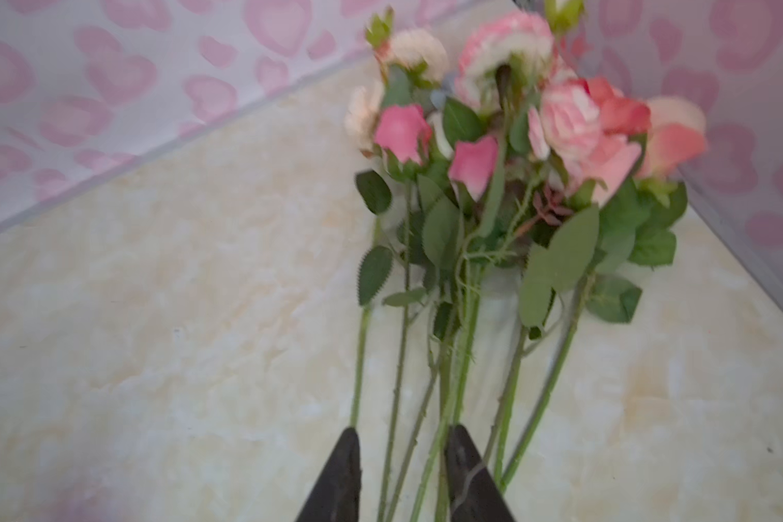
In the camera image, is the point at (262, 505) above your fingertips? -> no
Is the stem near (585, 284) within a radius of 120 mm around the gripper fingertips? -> no
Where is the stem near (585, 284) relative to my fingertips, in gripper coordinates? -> 148 mm to the right, 60 mm down and 170 mm forward
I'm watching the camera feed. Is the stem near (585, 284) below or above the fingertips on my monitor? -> above
